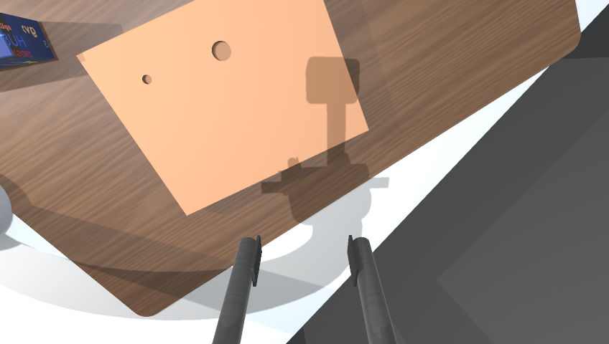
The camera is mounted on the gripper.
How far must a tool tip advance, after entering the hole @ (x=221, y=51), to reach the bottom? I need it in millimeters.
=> 10 millimetres
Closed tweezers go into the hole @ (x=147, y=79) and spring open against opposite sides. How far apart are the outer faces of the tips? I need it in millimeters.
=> 8 millimetres
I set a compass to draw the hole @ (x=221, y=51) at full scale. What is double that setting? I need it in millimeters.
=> 16 millimetres
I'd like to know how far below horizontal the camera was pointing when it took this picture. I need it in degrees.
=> 69°
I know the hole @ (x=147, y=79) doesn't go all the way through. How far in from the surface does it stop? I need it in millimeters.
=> 7 millimetres
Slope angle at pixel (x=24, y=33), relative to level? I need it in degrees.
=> 90°
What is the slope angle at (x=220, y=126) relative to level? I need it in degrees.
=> 0°
